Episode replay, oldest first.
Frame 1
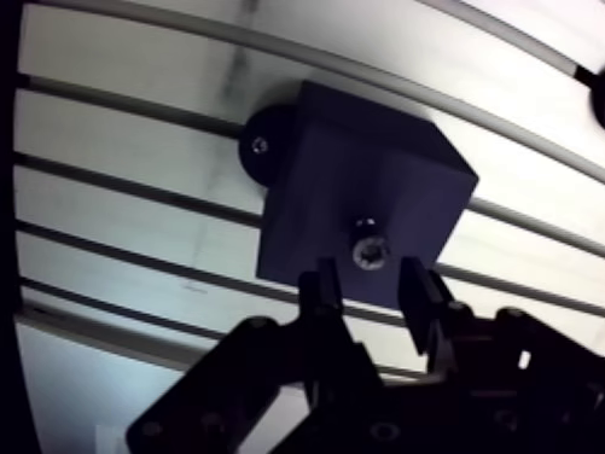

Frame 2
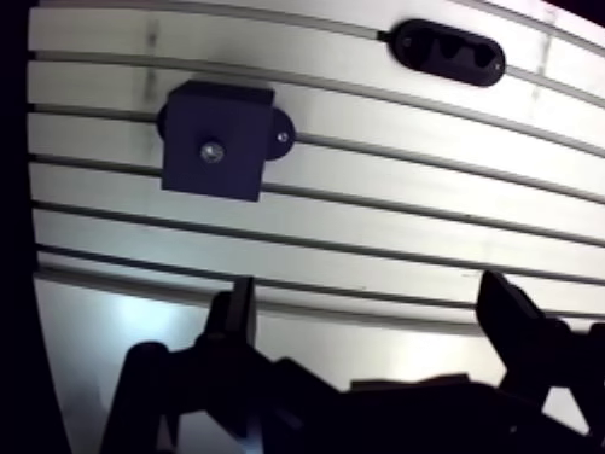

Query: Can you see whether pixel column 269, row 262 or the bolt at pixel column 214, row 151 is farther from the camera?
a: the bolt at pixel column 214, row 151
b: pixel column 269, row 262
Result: b: pixel column 269, row 262
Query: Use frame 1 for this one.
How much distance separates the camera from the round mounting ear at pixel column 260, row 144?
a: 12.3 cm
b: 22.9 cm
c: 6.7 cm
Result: b: 22.9 cm
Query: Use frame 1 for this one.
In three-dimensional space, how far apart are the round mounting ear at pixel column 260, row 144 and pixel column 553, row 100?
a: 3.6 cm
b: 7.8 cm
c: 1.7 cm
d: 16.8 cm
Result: d: 16.8 cm
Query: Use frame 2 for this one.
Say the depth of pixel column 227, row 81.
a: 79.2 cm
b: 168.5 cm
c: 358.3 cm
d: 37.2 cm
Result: d: 37.2 cm
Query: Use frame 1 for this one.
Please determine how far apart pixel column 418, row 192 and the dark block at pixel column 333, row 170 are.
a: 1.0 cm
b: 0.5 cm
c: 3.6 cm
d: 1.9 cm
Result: c: 3.6 cm
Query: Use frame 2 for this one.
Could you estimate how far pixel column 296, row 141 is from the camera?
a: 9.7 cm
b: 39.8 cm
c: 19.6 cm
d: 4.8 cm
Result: b: 39.8 cm
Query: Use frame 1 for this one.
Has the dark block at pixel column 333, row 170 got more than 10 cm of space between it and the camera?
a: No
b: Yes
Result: b: Yes
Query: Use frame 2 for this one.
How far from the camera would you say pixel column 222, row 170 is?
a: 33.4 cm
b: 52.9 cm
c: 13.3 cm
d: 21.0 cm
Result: a: 33.4 cm
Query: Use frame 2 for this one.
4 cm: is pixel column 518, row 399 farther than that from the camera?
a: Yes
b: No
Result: a: Yes
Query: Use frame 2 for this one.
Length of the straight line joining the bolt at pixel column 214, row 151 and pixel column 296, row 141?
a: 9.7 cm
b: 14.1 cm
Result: a: 9.7 cm
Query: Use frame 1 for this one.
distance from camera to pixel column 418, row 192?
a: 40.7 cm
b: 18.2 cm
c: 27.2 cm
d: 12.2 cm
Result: b: 18.2 cm
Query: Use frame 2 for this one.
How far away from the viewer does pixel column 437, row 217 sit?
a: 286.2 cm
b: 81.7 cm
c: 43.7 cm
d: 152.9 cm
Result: c: 43.7 cm
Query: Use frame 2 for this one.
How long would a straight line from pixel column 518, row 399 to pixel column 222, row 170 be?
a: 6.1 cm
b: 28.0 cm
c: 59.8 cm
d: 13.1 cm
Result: b: 28.0 cm
